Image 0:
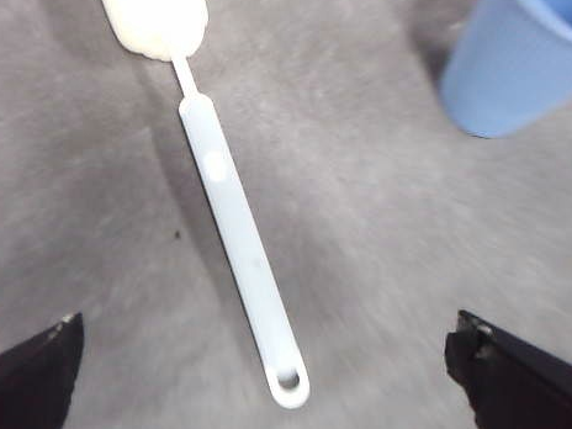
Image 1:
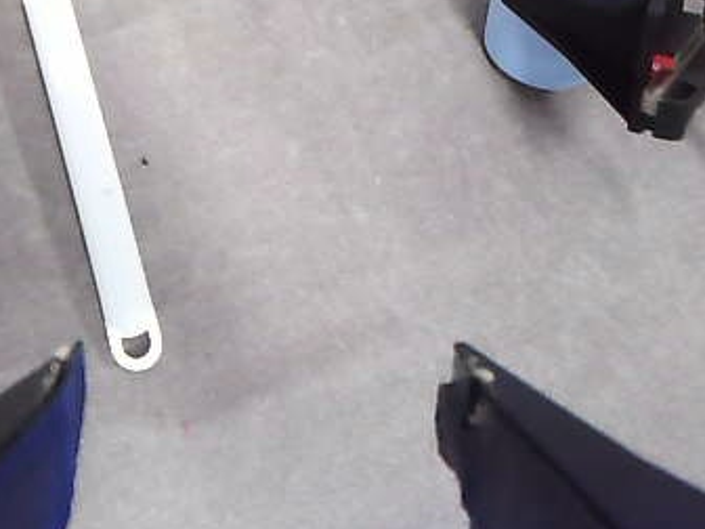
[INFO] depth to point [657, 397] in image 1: 42.3 centimeters
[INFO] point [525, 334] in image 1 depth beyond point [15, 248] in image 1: 5.7 centimeters
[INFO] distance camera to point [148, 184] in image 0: 30.2 centimeters
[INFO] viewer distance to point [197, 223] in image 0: 29.8 centimeters
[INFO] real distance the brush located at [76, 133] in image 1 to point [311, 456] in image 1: 15.5 centimeters
